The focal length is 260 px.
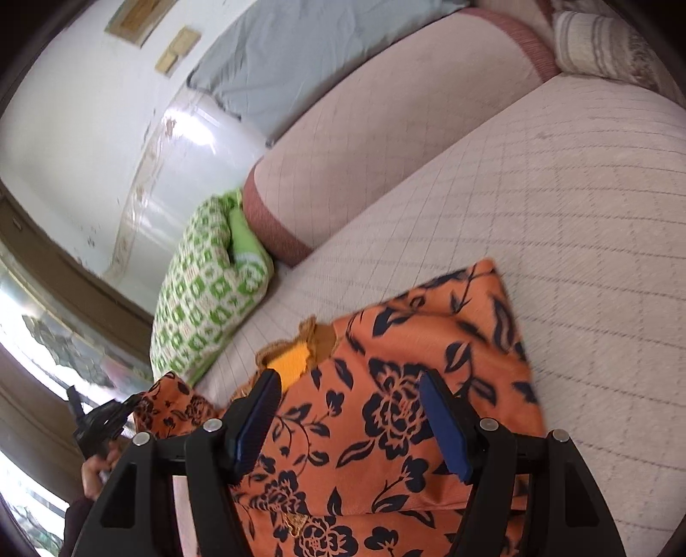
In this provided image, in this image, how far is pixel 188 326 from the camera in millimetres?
498

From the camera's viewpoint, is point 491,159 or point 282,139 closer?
point 491,159

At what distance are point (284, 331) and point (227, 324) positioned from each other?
0.603 ft

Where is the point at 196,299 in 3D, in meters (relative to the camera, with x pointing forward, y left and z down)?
(0.483, 0.309, 0.001)

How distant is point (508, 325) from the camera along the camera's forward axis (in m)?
0.143

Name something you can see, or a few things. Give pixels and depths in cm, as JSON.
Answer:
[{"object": "green cushion", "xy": [206, 291], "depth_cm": 47.5}, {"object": "orange floral garment", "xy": [398, 411], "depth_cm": 16.8}]

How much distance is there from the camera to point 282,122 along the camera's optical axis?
1.651ft

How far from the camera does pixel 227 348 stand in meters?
0.543

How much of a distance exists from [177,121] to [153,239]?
1.654 ft

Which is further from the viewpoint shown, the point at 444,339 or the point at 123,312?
the point at 123,312

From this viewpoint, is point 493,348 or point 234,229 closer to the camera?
point 493,348

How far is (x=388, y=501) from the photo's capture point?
5.03 inches

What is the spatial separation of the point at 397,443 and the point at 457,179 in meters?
0.303

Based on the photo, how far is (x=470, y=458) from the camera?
61 mm

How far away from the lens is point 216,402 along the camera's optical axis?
0.452 m

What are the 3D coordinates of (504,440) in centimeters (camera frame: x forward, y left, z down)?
(6.1, -4.8, 4.3)

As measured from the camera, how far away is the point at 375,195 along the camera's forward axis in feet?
1.524

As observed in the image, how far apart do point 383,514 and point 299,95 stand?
27.33 inches
